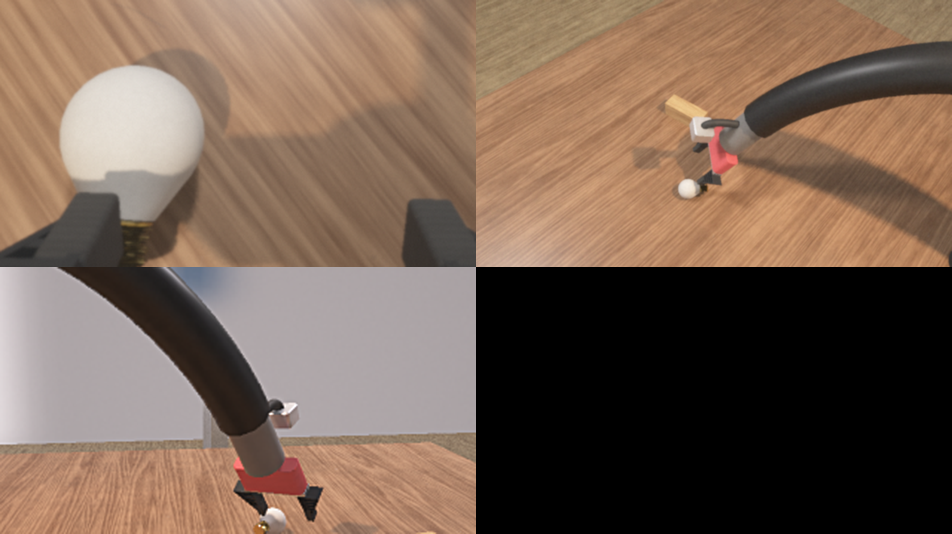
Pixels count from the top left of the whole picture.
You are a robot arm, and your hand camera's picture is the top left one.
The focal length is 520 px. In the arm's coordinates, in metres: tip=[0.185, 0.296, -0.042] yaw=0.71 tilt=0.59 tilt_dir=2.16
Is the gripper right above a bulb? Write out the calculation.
Bulb: pixel (132, 151)
Going straight down, the gripper lands at: (251, 224)
Offset right in the picture ≈ -0.031 m
Offset up in the picture ≈ 0.016 m
Picture right, in the arm's axes = (cos(yaw), sin(yaw)) = (cos(0.71), sin(0.71)) = (0.758, 0.652)
Picture up, in the arm's axes = (-sin(yaw), cos(yaw)) = (-0.652, 0.758)
Move = offset right × picture right + offset up × picture up = -0.031 × (0.758, 0.652) + 0.016 × (-0.652, 0.758) = (-0.034, -0.008) m
Target = tip + move = (0.185, 0.296) + (-0.034, -0.008) = (0.151, 0.288) m
Distance to move = √((-0.034)² + (-0.008)²) = 0.035 m
Lined up (within 0.02 m)? 0.035 ≥ 0.02, so no
